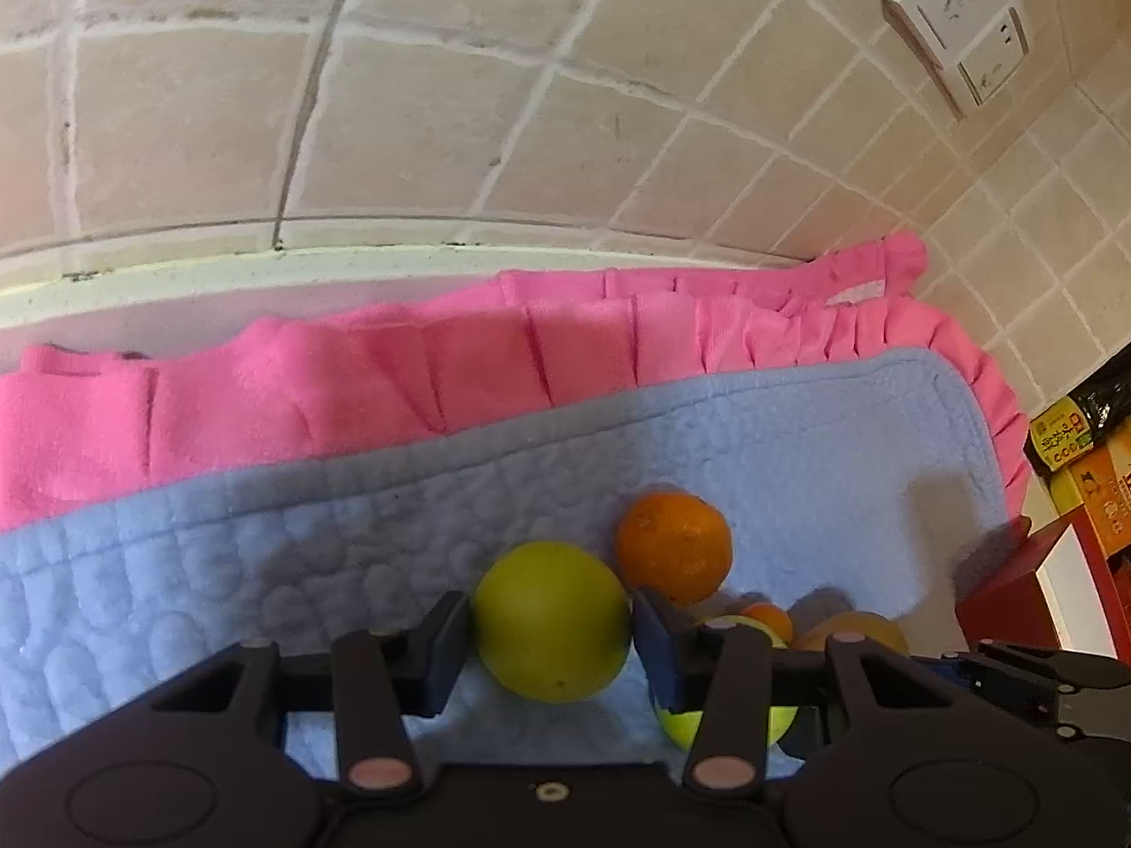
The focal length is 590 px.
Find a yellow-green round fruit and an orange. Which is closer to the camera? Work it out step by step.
Yellow-green round fruit: pixel (550, 608), depth ≈ 13.7 cm
Orange: pixel (674, 544), depth ≈ 19.3 cm
Compare the depths: 13.7 < 19.3
Closer: yellow-green round fruit
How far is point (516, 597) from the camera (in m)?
0.140
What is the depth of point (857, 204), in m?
0.340
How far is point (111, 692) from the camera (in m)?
0.106
